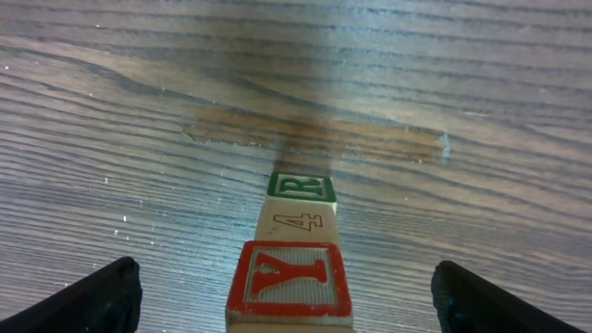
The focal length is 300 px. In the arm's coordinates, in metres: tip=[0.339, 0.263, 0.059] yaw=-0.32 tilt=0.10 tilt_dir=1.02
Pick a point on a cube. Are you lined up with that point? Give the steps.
Cube: pixel (289, 289)
Where the gripper would land: (291, 191)
Offset right in the image ≈ -0.001 m
Offset up in the image ≈ 0.010 m (measured parallel to the ground, though from here the point appears below the landing spot)
Image right, in the arm's axes = (cos(yaw), sin(yaw)) = (cos(-0.32), sin(-0.32)) = (0.949, -0.315)
Image up, in the arm's axes = (-sin(yaw), cos(yaw)) = (0.315, 0.949)
Move = offset right × image right + offset up × image up = -0.001 × (0.949, -0.315) + 0.010 × (0.315, 0.949) = (0.002, 0.010) m
Target = tip + move = (0.339, 0.263) + (0.002, 0.010) = (0.341, 0.273) m
Length of the move = √(0.002² + 0.010²) = 0.010 m
Lined up (within 0.02 m)? 0.010 < 0.02, so yes
